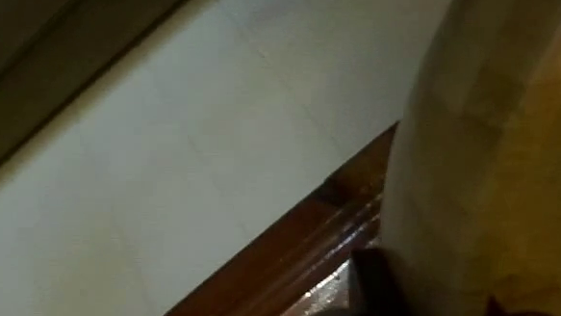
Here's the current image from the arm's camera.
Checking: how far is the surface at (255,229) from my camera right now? ~48.1 cm
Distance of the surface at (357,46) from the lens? ~52.2 cm
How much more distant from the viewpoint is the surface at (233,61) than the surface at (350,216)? ~24.0 cm
